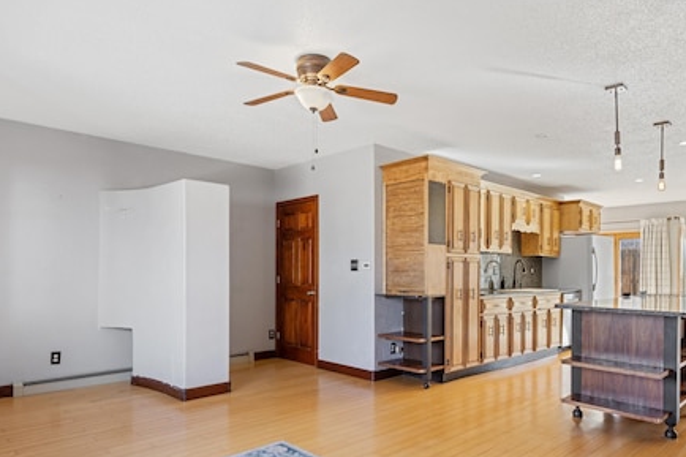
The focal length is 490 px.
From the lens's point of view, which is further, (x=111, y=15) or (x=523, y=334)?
(x=523, y=334)

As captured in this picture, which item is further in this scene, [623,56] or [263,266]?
[263,266]

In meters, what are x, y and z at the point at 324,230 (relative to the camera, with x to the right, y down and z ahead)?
(-0.22, 0.04, 6.11)

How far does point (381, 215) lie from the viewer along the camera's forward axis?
5.60 metres

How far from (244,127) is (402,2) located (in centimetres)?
262

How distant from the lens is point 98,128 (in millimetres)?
5131

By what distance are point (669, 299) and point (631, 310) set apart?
1654mm

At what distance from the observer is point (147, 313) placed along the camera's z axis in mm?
5048

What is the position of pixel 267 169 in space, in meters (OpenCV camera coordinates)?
(-1.03, -0.79, 6.89)

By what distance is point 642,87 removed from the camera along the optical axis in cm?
365

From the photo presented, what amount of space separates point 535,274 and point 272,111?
5621 mm

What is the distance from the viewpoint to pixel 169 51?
3.29m

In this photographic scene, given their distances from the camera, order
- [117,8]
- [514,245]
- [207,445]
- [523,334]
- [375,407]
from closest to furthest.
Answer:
[117,8] → [207,445] → [375,407] → [523,334] → [514,245]

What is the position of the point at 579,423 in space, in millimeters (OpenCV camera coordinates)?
(1941, 1598, 3787)

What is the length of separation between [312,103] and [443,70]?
964 millimetres

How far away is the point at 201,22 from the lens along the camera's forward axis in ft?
9.58

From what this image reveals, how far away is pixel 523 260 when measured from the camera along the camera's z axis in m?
7.87

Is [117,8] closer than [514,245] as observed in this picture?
Yes

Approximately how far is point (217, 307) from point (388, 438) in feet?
7.48

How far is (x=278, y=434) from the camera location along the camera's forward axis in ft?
11.8

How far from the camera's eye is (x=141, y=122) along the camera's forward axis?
192 inches

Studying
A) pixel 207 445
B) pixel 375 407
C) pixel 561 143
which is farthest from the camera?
pixel 561 143

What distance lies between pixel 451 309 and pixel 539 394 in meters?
1.26
